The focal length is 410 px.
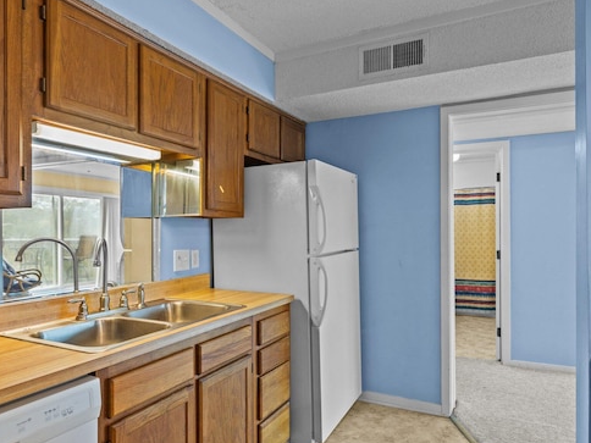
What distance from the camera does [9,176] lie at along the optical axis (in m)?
1.41

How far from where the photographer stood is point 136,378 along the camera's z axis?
145 cm

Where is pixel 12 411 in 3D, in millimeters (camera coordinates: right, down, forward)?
(-729, 492, 1065)

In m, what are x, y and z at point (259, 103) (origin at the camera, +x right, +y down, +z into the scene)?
(-0.24, -0.80, 2.81)

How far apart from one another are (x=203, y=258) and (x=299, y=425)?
3.91 feet

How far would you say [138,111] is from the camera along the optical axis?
1.89 metres

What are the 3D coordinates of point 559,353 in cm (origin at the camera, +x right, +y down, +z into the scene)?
(237, 118, 365)

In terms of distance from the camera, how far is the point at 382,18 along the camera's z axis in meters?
2.42

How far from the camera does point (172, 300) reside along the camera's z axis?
2.29 meters

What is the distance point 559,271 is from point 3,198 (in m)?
4.09

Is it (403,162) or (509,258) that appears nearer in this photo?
(403,162)

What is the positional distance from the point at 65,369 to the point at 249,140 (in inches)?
71.5

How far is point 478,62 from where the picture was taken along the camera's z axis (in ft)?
7.52

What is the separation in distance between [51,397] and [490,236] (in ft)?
19.3

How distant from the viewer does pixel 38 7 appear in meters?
1.51

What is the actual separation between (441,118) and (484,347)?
2.81 m

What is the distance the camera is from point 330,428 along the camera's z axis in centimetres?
251

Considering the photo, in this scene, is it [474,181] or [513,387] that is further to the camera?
[474,181]

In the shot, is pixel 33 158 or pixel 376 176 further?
pixel 376 176

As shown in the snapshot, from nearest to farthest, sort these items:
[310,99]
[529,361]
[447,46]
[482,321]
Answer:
[447,46]
[310,99]
[529,361]
[482,321]

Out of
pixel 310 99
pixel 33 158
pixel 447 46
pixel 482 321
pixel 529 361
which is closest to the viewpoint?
pixel 33 158

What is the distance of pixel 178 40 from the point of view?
2102mm

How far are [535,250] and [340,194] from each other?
7.18 ft
